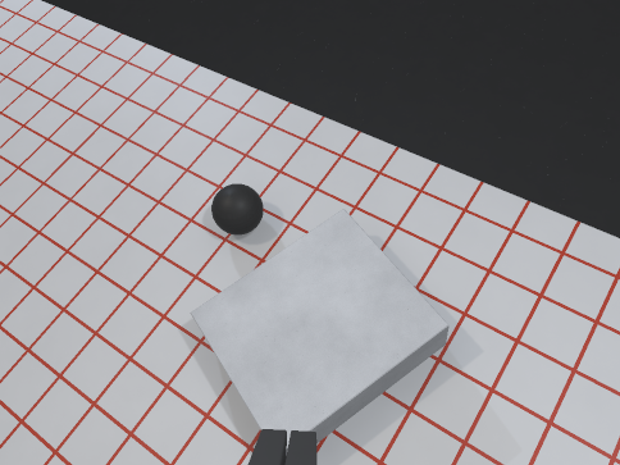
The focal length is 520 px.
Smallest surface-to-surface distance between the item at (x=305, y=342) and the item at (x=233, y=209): 55 millimeters
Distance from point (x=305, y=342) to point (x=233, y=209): 149 millimeters
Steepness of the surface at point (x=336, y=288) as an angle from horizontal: 0°
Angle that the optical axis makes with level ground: 58°
